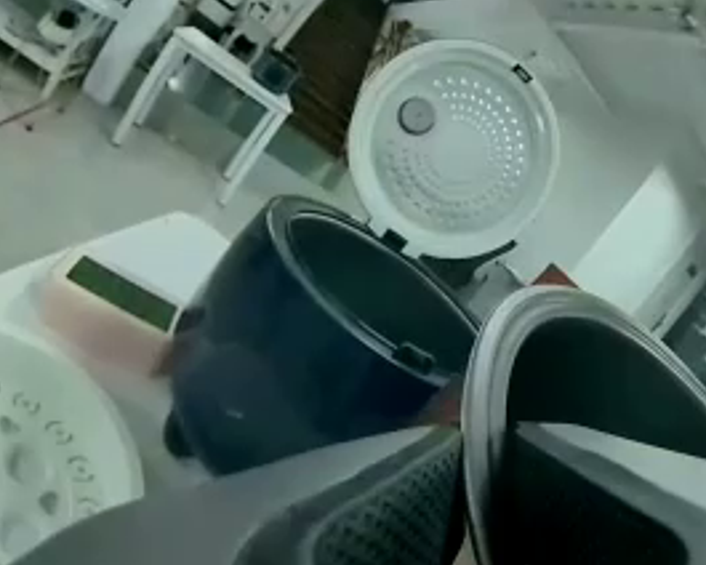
What distance separates the surface at [702, 27] from the camera?
1) 1.32 m
2) 0.79 m
Answer: 1)
What's the z-distance of the surface at [654, 225] from the camera?
1) 3.04 m
2) 6.55 m
3) 2.07 m
4) 4.46 m
Answer: 1)
How much is the distance from the surface at [131, 94] to the surface at [702, 27]?
1) 3.67 m
2) 2.39 m
3) 5.65 m
Answer: 1)
Estimate how far from the lens the surface at [158, 355] is.
1) 0.17 m
2) 0.39 m
3) 0.26 m
4) 0.61 m
Answer: 2)
